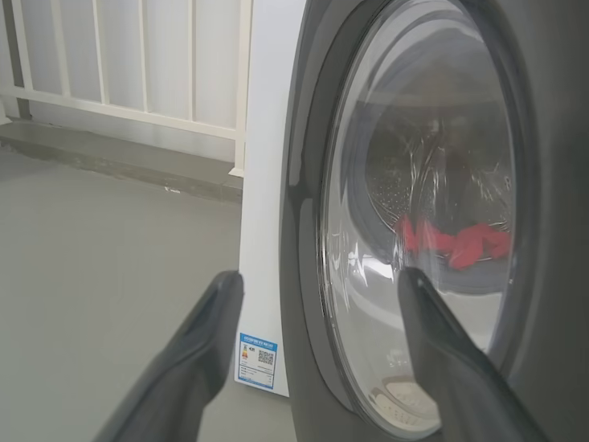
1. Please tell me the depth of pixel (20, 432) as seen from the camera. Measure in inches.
Looks like 22.7 inches.
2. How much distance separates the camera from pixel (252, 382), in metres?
Estimated at 0.684 metres.
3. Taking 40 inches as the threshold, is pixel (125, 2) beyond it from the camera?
yes
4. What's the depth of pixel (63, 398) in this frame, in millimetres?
Close to 635 millimetres.
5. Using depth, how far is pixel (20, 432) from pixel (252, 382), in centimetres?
Roughly 34.2 centimetres in a straight line.
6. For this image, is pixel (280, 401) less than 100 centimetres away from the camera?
yes
